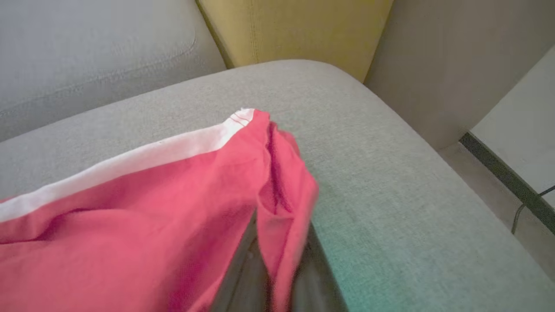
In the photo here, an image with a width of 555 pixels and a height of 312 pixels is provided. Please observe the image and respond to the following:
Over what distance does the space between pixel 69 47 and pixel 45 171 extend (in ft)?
0.934

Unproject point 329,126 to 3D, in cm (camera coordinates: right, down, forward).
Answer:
(4.9, -4.4, 20.1)

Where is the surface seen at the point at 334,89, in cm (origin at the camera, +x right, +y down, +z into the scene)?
(6.5, -9.6, 24.2)

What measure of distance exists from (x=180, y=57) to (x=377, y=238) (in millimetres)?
388

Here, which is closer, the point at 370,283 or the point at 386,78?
the point at 370,283

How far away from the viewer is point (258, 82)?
0.249 metres

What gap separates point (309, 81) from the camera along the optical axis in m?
0.250

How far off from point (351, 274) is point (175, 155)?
0.151 meters

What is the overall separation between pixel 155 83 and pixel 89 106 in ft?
0.353

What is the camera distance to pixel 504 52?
31.1cm

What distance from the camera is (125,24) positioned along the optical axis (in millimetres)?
358

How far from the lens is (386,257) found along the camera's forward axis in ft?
0.449

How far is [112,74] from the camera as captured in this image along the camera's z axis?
1.052 ft

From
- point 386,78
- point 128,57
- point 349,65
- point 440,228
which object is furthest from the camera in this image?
point 386,78

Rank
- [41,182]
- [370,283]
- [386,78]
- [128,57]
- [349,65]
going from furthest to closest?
[386,78] → [349,65] → [128,57] → [41,182] → [370,283]

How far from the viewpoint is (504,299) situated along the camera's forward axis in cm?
12.6

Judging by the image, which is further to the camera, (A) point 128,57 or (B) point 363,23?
(B) point 363,23

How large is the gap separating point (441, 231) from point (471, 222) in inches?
1.15

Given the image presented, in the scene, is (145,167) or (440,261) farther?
(145,167)

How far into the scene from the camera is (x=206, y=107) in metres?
0.221

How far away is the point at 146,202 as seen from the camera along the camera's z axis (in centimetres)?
15.8

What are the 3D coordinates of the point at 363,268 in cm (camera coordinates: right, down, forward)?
(5.3, 6.0, 13.3)

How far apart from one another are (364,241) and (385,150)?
89mm
